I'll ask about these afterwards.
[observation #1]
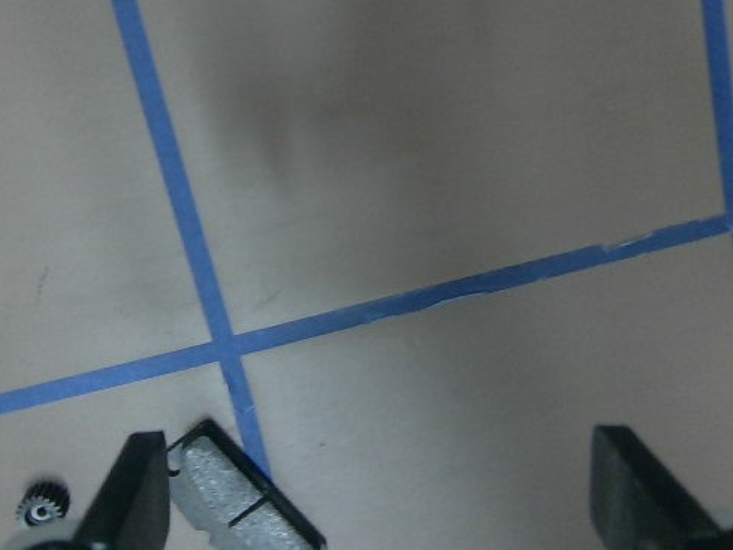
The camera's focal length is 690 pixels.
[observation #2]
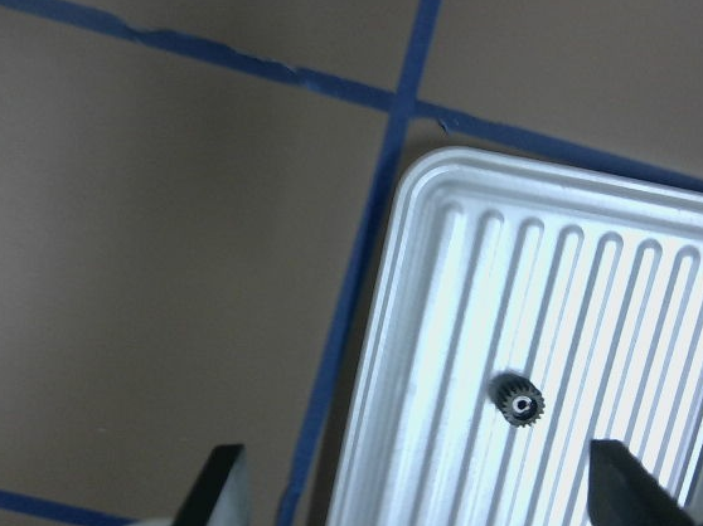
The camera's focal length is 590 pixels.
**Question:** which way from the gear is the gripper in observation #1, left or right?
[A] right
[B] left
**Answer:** [A] right

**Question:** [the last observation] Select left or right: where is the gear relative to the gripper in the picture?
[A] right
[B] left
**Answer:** [A] right

